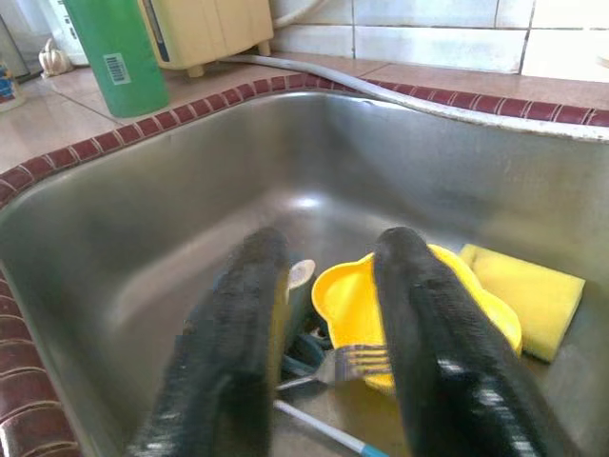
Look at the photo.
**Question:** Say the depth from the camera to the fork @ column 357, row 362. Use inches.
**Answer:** 10.1 in

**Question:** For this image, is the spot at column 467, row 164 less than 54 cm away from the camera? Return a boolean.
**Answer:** True

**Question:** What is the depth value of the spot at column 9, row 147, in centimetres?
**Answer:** 34.7 cm

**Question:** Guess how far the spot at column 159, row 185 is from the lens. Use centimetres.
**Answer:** 37.9 cm

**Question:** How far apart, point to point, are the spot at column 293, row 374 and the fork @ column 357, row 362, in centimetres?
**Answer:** 5.6 cm

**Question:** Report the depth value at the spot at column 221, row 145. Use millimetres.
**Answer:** 415 mm

